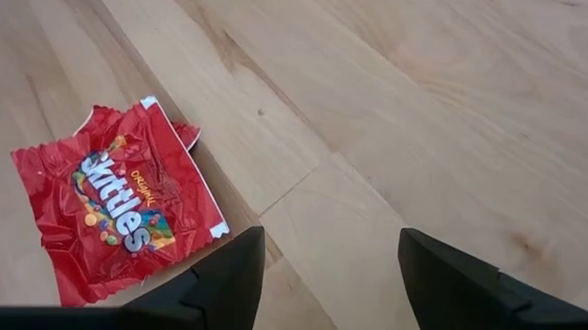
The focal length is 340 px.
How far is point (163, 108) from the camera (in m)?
0.183
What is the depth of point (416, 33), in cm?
15.9
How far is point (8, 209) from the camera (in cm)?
19.1
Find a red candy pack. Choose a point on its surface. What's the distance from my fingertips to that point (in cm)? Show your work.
Where the fingertips would meet: pixel (336, 236), depth ≈ 10.9 cm
Red candy pack: pixel (127, 212), depth ≈ 14.7 cm
Ahead = object depth − fingertip depth = 14.7 − 10.9 = 3.8 cm
Right of the fingertips ≈ -8.8 cm
Down from the fingertips ≈ -0.4 cm
Total distance = √(ahead² + right² + down²) = √(3.8² + (-8.8)² + (-0.4)²) = 9.6 cm
